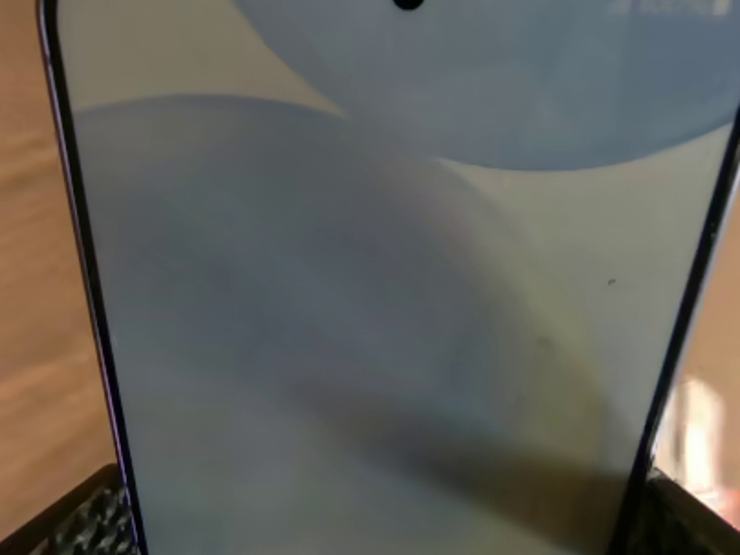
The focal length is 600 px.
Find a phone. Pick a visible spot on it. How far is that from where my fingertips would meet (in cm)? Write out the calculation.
Where the fingertips would meet: pixel (347, 497), depth ≈ 9.5 cm
Phone: pixel (407, 147), depth ≈ 6.5 cm
Forward = object depth - fingertip depth = 6.5 - 9.5 = -3.0 cm
Right of the fingertips ≈ 0.7 cm
Down from the fingertips ≈ -4.9 cm
Distance = sqrt(forward^2 + right^2 + down^2) = sqrt((-3.0)^2 + 0.7^2 + (-4.9)^2) = 5.8 cm
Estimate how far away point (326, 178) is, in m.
0.066
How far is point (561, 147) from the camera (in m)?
0.064
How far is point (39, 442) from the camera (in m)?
0.324
